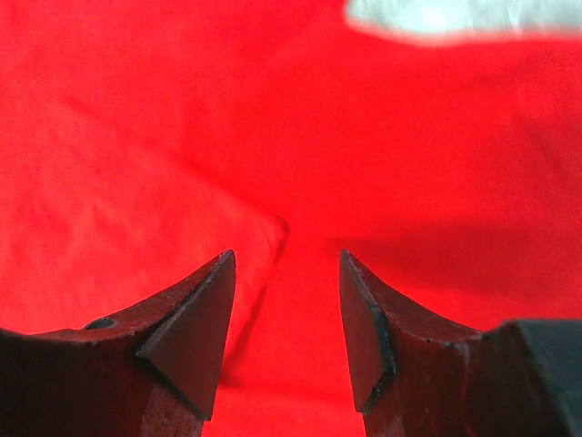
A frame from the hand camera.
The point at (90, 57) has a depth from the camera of 20.3cm.
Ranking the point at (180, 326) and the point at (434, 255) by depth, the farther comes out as the point at (434, 255).
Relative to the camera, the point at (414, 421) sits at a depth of 6.1cm.
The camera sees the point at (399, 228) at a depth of 18.4cm.
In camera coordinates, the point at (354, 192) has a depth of 18.5cm.
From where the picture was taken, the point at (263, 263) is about 20.4cm away.
